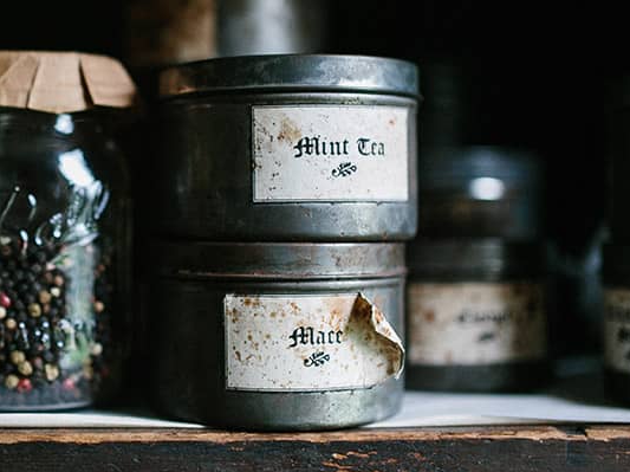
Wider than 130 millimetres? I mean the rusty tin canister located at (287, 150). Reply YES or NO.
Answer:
NO.
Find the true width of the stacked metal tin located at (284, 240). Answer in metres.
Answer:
Approx. 0.095 metres.
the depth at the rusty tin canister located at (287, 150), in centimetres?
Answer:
Approx. 50.7 centimetres.
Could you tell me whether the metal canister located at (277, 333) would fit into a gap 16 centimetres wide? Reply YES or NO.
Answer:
YES.
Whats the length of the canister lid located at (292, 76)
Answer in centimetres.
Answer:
Approx. 9.7 centimetres.
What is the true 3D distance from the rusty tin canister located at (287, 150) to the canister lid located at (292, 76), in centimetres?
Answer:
Approx. 2.8 centimetres.
